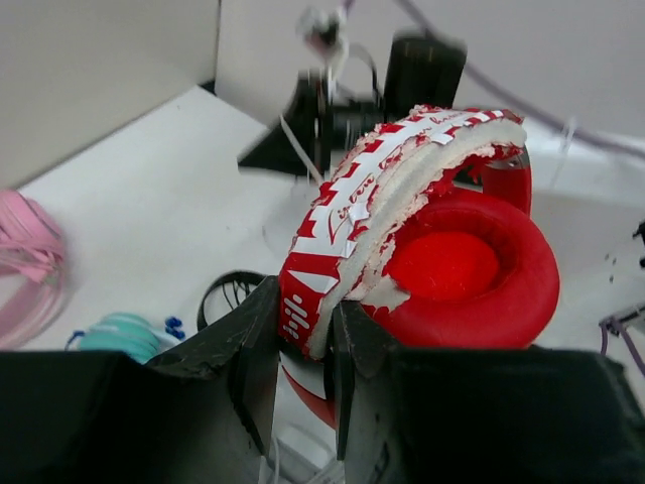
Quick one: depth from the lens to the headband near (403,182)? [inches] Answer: 4.3 inches
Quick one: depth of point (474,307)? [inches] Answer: 4.8 inches
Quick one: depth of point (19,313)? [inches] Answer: 18.7 inches
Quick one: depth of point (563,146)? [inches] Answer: 14.5 inches
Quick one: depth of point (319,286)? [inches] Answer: 4.4 inches
